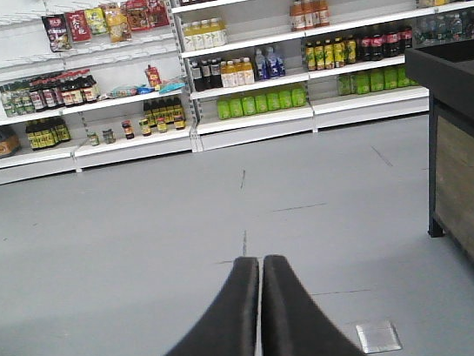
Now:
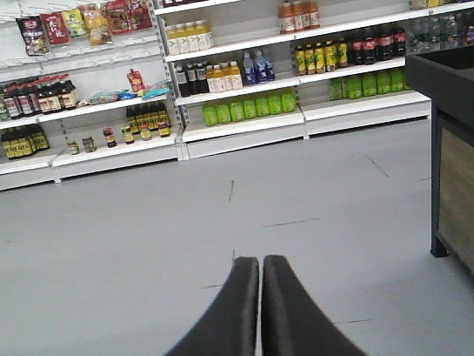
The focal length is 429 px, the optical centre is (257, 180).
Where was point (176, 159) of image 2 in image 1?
[190, 151]
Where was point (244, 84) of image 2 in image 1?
[256, 80]
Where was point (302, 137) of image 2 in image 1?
[311, 131]
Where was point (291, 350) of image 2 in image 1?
on the gripper
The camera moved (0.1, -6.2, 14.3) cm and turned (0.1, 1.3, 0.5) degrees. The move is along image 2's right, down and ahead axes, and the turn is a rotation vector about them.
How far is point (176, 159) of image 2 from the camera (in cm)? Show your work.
Same point in image 1: (190, 151)
Lens distortion: small
With the camera's turn undone = (190, 151) rotated by (-0.1, -1.3, -0.5) degrees = (180, 152)
Shift in y = 152 − 159 = -7 px, too small to triangulate
Depth ≈ 322.3 cm
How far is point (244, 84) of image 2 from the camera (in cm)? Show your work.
Same point in image 1: (256, 80)
Lens distortion: small
With the camera's turn undone = (256, 80) rotated by (-0.1, -1.3, -0.5) degrees = (245, 81)
Shift in y = 81 − 84 = -3 px, too small to triangulate
Depth ≈ 320.8 cm
